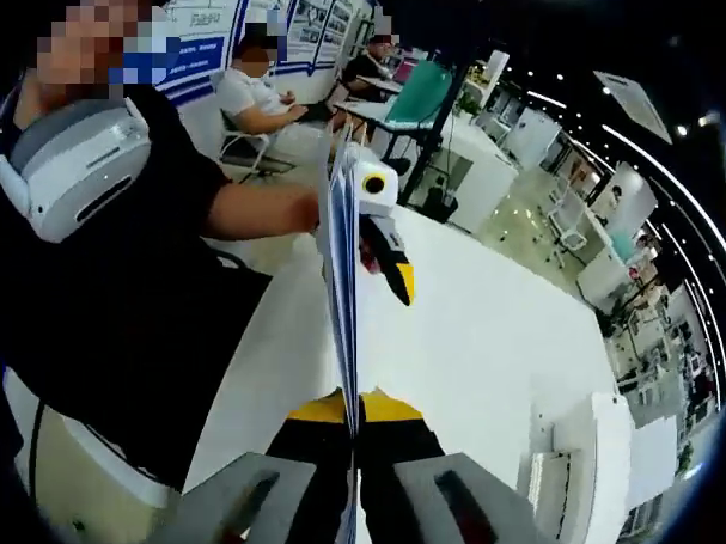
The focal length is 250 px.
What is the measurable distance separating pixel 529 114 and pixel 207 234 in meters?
3.084

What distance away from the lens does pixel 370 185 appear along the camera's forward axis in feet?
0.926

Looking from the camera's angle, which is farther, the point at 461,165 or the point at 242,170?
the point at 461,165

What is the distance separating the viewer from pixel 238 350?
1.020 ft

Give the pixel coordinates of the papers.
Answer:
[345, 288]

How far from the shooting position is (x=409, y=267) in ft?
0.898

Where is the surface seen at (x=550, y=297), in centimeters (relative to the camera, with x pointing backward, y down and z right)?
(-65.6, 7.6, 61.7)

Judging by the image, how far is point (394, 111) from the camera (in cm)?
66.3

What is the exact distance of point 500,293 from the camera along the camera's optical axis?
1.867 feet

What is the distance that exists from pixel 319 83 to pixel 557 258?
4.280 meters

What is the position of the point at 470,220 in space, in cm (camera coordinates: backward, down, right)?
(-208.6, -46.5, 96.5)

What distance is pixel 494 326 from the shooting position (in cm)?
49.2

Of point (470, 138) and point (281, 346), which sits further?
point (470, 138)

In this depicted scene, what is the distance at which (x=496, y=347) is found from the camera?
0.458 meters

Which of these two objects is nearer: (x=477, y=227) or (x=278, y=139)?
(x=278, y=139)

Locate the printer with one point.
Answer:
[590, 468]

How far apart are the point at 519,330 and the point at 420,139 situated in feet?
2.347

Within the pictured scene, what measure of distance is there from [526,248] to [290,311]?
10.185ft

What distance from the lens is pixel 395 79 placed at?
1.276 metres
